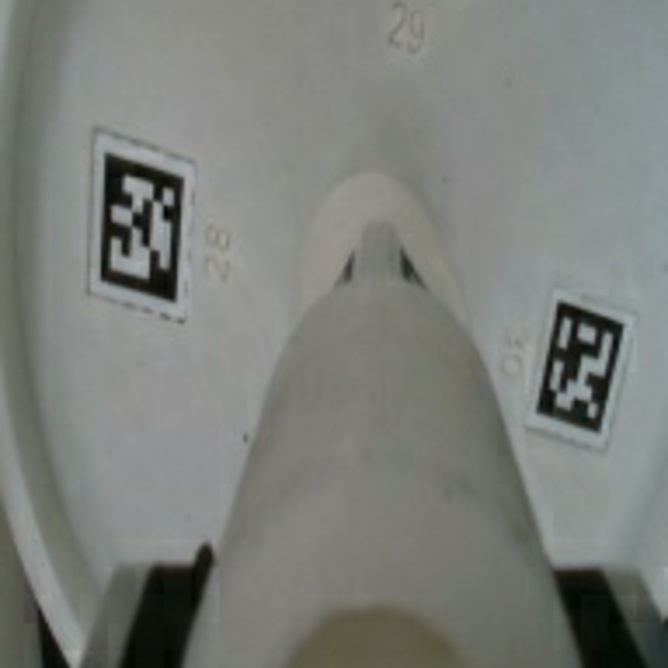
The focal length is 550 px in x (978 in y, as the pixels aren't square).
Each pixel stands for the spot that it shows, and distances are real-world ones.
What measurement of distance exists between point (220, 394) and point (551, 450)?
9.8cm

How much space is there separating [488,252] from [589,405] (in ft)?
0.137

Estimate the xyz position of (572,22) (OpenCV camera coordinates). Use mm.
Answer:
(62, -45, 141)

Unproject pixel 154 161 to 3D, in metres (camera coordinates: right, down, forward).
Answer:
(-0.047, -0.025, 0.143)

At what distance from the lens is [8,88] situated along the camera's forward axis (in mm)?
130

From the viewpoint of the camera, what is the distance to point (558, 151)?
0.148 metres

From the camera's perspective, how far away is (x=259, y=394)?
0.156m

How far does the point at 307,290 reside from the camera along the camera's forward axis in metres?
0.146

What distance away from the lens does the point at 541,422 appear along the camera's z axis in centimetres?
16.2

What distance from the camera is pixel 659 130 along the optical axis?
147mm

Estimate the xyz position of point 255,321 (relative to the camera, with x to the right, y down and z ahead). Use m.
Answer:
(-0.022, -0.002, 0.153)

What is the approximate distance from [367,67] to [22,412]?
103mm

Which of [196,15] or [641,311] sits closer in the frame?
[196,15]

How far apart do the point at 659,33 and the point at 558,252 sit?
0.040m

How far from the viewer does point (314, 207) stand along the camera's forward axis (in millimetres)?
147

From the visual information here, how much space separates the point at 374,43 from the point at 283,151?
2.8cm

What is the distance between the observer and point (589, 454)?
6.50 inches

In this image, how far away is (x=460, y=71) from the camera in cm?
14.3

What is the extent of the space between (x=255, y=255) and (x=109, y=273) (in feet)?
0.128
